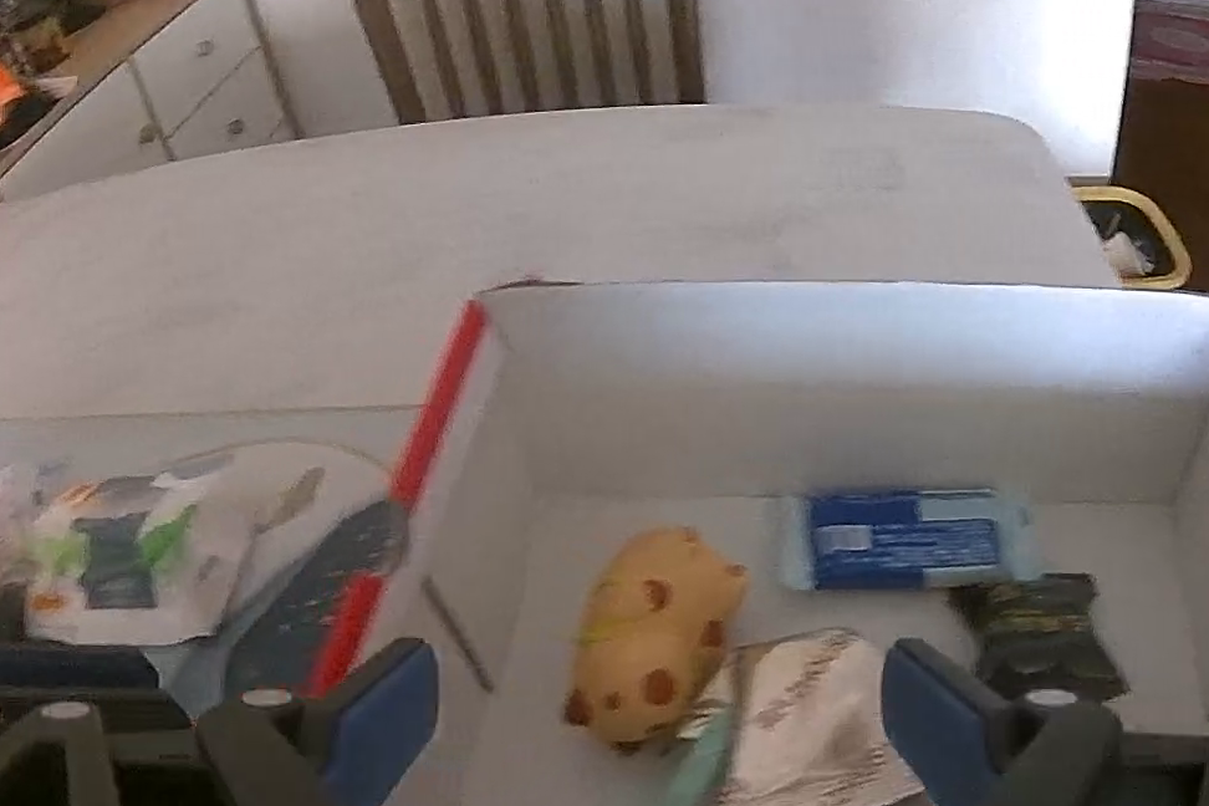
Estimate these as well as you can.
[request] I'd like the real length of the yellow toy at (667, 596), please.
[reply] 7.7 cm.
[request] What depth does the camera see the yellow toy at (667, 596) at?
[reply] 30.2 cm.
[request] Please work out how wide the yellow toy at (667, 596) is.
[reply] 4.9 cm.
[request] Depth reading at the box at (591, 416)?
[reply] 36.0 cm.
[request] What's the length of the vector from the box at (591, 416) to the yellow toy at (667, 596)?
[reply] 8.9 cm.
